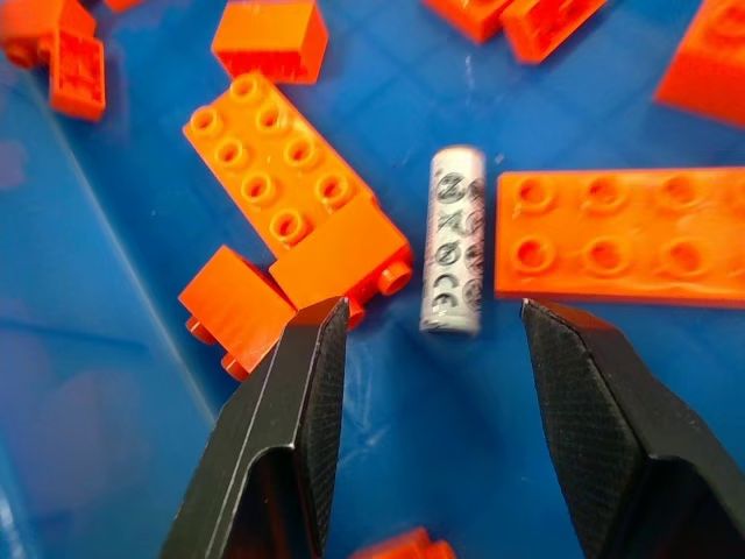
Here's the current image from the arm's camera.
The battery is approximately 0.014 meters in width.
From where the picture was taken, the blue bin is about 0.153 meters away.
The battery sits 0.112 meters from the camera.
